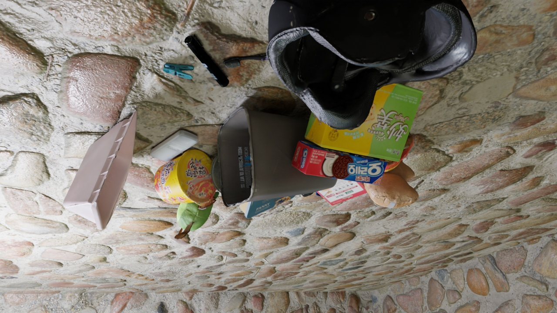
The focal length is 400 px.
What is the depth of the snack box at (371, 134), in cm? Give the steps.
Edges: (308, 122), (413, 122)
Actual span across the line of sight ≈ 21.3 cm
Span in pixels = 413 − 308 = 105 px
Depth = focal length × actual span ÷ span in pixels = 400 × 21.3 ÷ 105 = 81.1 cm
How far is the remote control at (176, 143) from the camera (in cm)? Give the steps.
Edges: (155, 158), (193, 133)
Actual span across the line of sight ≈ 11.1 cm
Span in pixels = √((193 − 155)² + (158 − 133)²) = 45 px
Depth = focal length × actual span ÷ span in pixels = 400 × 11.1 ÷ 45 = 98.7 cm
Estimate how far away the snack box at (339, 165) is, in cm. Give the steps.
Edges: (293, 154), (382, 176)
Actual span across the line of sight ≈ 19.0 cm
Span in pixels = √((382 − 293)² + (176 − 154)²) = 92 px
Depth = focal length × actual span ÷ span in pixels = 400 × 19.0 ÷ 92 = 82.6 cm
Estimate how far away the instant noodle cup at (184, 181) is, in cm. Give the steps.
Edges: (155, 188), (215, 188)
Actual span across the line of sight ≈ 15.6 cm
Span in pixels = 215 − 155 = 60 px
Depth = focal length × actual span ÷ span in pixels = 400 × 15.6 ÷ 60 = 104.0 cm
